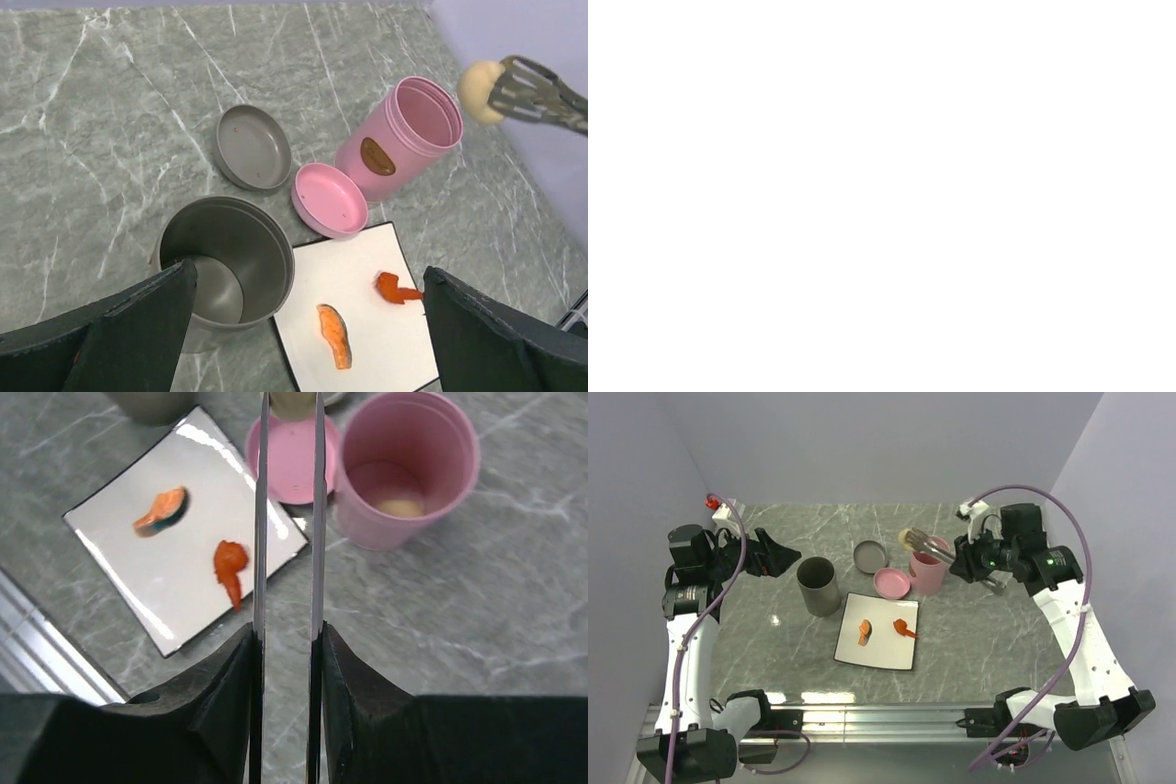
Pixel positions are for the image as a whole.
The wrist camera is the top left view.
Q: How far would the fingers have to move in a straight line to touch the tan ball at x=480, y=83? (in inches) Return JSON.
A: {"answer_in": 10.9}
